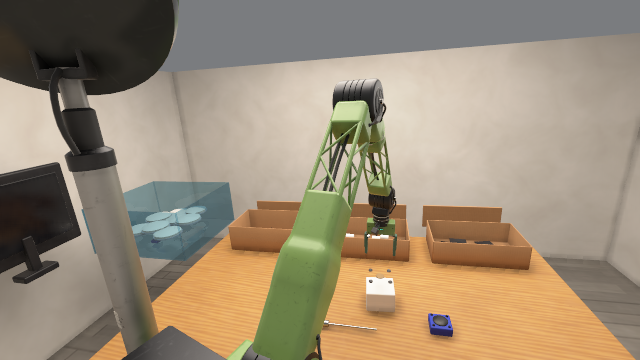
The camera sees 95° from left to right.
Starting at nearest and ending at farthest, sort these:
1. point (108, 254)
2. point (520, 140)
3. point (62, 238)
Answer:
point (108, 254) → point (62, 238) → point (520, 140)

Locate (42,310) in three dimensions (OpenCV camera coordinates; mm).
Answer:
(-1876, 882, 1993)

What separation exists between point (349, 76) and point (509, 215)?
2022mm

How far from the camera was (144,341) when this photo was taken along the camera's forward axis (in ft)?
1.628

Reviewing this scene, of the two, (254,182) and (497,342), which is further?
(254,182)

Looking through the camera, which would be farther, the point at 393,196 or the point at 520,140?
the point at 520,140

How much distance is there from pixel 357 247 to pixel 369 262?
4.02 inches

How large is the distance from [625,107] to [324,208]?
10.135ft

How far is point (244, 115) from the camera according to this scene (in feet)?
10.221

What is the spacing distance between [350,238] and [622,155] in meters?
2.581

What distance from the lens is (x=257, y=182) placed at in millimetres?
3312

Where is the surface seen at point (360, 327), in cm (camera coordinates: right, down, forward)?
(15.9, 57.8, 115.6)

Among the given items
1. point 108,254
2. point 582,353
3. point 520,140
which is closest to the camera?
point 108,254

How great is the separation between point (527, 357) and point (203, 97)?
3.268 metres

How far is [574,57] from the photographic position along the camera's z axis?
2362mm

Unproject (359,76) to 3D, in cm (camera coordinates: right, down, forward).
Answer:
(36.9, -96.8, 275.6)

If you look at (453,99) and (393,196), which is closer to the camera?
(393,196)

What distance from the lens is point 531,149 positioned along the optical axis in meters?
2.619

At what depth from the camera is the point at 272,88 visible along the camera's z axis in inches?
116.82

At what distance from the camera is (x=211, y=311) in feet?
4.311

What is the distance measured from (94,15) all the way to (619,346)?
1671 millimetres

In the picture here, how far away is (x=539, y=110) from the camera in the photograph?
2.520m

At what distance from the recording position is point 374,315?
1.236 m
